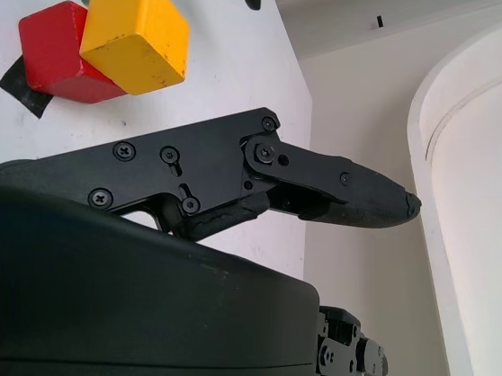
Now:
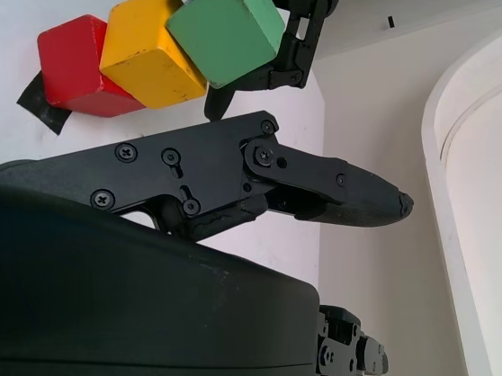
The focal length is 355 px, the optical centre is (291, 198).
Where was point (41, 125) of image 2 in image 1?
[22, 108]
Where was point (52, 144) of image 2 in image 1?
[33, 127]
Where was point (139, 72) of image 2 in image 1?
[119, 57]
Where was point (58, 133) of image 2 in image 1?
[39, 117]
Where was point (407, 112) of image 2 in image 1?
[394, 111]
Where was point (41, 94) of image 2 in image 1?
[22, 78]
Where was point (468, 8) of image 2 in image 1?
[454, 10]
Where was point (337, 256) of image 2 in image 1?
[324, 252]
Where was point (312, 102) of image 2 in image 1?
[300, 98]
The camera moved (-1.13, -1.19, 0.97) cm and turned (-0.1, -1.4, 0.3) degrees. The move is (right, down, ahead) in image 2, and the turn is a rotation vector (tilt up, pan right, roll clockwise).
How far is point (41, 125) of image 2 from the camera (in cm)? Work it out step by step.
In image 1: (22, 108)
Lens distortion: small
Corrected for the turn = (22, 108) rotated by (0.1, 1.4, -0.3) degrees = (35, 110)
Shift in y = 110 − 125 = -15 px
Pixels from centre = 110 − 198 = -88 px
Depth = (focal length × move down − pixels from centre × move ahead) / shift = (355 × (-1.19) − (-88) × 0.97) / (-15) = (-422.45 − (-85.36)) / (-15) = -337.09 / (-15) = 22.5 cm
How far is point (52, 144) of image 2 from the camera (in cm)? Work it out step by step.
In image 1: (33, 127)
Lens distortion: small
Corrected for the turn = (33, 127) rotated by (0.1, 1.4, -0.3) degrees = (46, 129)
Shift in y = 129 − 144 = -15 px
Pixels from centre = 129 − 198 = -69 px
Depth = (focal length × move down − pixels from centre × move ahead) / shift = (355 × (-1.19) − (-69) × 0.97) / (-15) = (-422.45 − (-66.93)) / (-15) = -355.52 / (-15) = 23.7 cm
